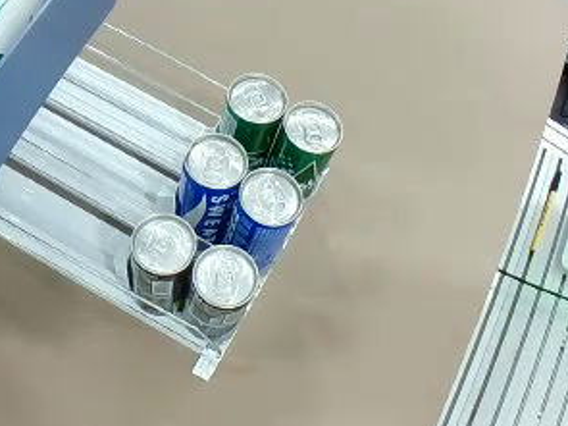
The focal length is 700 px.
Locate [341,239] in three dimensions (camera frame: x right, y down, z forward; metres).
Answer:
(0.060, 0.027, 0.712)

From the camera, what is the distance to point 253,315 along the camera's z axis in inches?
25.86

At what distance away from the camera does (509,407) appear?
2.684 ft

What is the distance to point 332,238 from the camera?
710 millimetres

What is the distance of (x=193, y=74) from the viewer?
75.7cm

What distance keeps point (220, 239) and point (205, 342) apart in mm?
95

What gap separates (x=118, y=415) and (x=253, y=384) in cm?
12.8

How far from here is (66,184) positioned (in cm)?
66.4

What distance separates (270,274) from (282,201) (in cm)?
14.4

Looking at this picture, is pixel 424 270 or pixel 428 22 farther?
pixel 428 22

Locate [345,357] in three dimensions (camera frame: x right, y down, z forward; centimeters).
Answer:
(6.1, 13.9, 66.0)

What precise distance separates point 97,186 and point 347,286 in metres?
0.269

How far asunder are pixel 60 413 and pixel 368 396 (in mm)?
291

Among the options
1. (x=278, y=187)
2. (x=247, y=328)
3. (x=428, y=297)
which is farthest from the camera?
(x=428, y=297)

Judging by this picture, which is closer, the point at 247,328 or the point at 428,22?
the point at 247,328

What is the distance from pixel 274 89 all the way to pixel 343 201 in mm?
178

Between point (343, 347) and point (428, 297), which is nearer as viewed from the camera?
point (343, 347)

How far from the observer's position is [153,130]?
0.709 m

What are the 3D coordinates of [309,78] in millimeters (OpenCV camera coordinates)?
(30, -156, 790)

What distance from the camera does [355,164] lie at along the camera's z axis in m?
0.754

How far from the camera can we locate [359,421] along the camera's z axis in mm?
635

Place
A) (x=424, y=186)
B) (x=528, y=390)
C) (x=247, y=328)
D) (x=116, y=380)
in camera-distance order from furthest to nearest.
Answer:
1. (x=528, y=390)
2. (x=424, y=186)
3. (x=247, y=328)
4. (x=116, y=380)

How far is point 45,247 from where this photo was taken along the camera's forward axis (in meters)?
0.632
